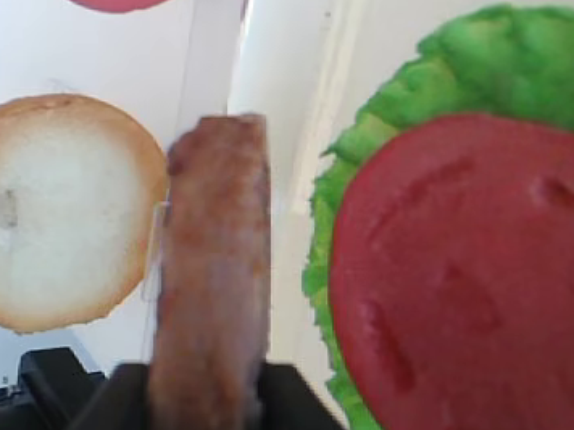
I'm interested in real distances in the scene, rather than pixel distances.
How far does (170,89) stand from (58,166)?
0.227 ft

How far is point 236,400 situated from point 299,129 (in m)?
0.169

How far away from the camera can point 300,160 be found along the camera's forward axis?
25.8 centimetres

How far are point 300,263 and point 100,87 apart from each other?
0.170m

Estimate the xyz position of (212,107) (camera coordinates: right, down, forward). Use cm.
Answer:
(-2.4, -3.4, 25.2)

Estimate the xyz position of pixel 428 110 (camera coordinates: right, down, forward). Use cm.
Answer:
(3.2, -2.4, 18.5)

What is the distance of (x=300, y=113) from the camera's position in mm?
255

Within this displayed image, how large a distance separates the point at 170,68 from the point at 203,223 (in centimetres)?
23.9

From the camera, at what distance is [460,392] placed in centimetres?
17.1

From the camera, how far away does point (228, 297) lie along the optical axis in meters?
0.099

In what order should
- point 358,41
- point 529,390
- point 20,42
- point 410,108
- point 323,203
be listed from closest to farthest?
point 529,390 < point 410,108 < point 323,203 < point 358,41 < point 20,42

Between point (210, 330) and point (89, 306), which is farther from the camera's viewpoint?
point (89, 306)

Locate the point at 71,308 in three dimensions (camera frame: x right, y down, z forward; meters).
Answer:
(-0.085, 0.037, 0.304)

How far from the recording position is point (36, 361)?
45.8cm

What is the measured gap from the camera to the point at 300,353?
26.2cm

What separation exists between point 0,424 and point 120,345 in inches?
4.22

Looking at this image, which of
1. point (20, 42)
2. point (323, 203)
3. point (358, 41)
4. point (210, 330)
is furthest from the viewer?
point (20, 42)

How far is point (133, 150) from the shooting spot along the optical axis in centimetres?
29.9

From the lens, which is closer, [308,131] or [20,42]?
[308,131]

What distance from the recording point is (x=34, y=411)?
43.9cm

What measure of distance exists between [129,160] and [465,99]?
0.156 metres

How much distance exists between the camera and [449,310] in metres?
0.173

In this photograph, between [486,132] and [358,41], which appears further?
[358,41]
